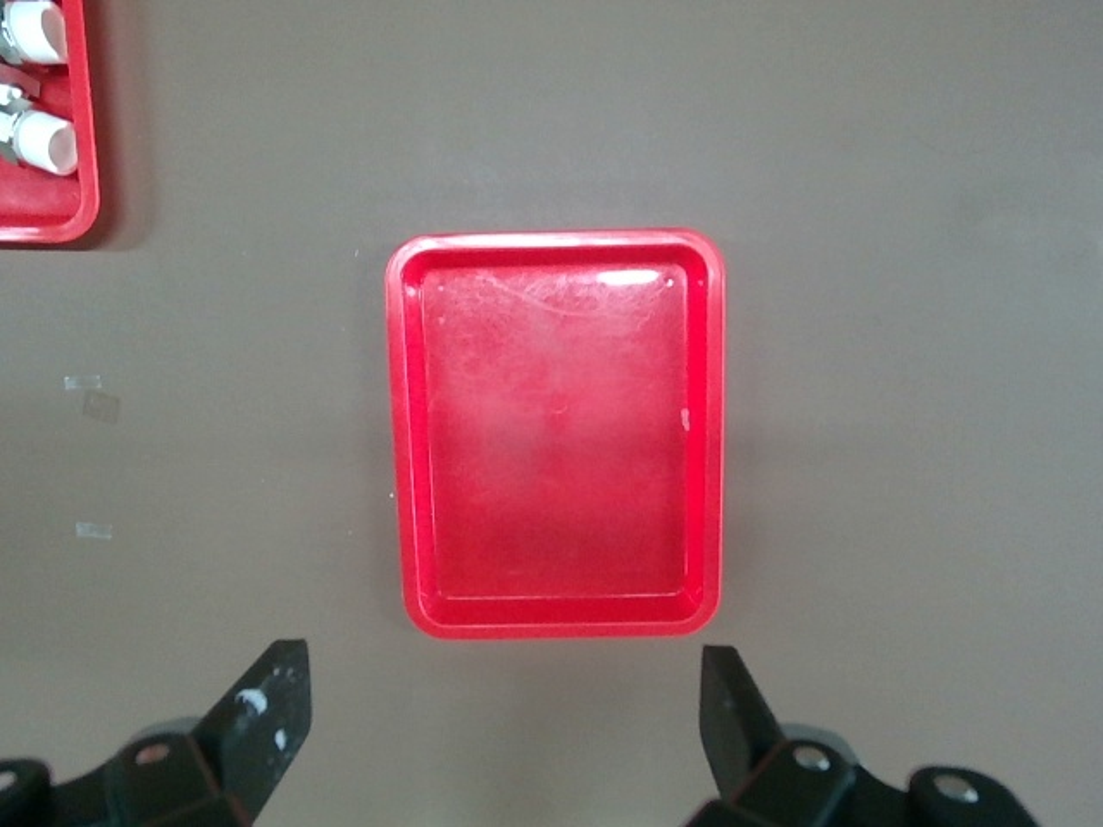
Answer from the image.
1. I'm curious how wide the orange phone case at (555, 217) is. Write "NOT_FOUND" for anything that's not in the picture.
NOT_FOUND
